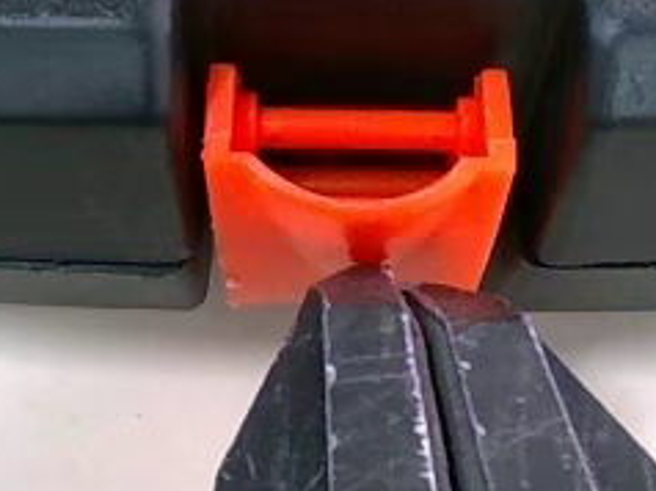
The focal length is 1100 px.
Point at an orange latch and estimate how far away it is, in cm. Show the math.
Location: (321, 191)
Edges: (208, 184), (511, 184)
Span in the image = 511 − 208 = 303 px
True span ≈ 2.7 cm
Depth = focal length × true span / span in the image = 1100 × 2.7 / 303 = 9.8 cm
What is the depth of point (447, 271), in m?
0.106
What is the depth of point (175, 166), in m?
0.100
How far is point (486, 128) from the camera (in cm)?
9.8
